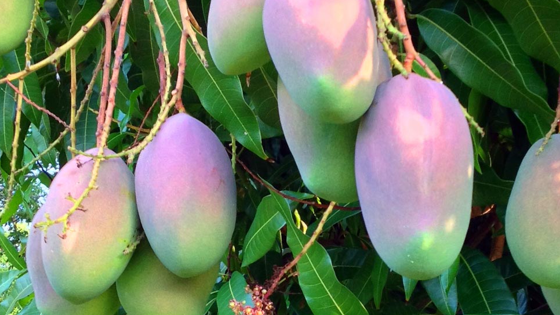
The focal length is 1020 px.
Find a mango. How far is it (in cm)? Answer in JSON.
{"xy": [415, 174], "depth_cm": 60.1}
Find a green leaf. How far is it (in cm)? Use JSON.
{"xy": [203, 76], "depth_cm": 82.0}
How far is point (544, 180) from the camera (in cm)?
75.5
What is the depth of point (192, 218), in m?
0.707
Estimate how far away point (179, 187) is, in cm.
71.4
